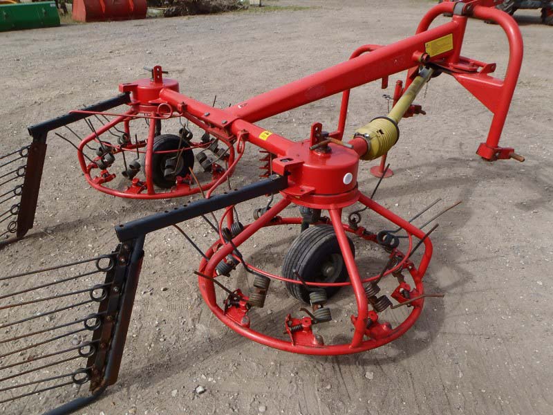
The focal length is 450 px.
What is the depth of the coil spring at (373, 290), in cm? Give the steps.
Edge pixels: (365, 293), (379, 287)
Real size ≈ 6.2 cm
Size in pixels = sqrt((379 - 365)^2 + (293 - 287)^2) = 15 px
Depth = focal length * real size / size in pixels = 450 * 6.2 / 15 = 186.0 cm
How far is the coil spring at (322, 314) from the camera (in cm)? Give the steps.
Edge pixels: (312, 314), (331, 314)
Real size ≈ 6.9 cm
Size in pixels = 331 - 312 = 19 px
Depth = focal length * real size / size in pixels = 450 * 6.9 / 19 = 163.4 cm
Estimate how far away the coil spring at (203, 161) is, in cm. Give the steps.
Edge pixels: (199, 152), (211, 171)
Real size ≈ 15.3 cm
Size in pixels = sqrt((211 - 199)^2 + (171 - 152)^2) = 22 px
Depth = focal length * real size / size in pixels = 450 * 15.3 / 22 = 313.0 cm
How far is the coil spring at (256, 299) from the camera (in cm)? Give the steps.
Edge pixels: (248, 297), (266, 297)
Real size ≈ 6.8 cm
Size in pixels = 266 - 248 = 18 px
Depth = focal length * real size / size in pixels = 450 * 6.8 / 18 = 170.0 cm
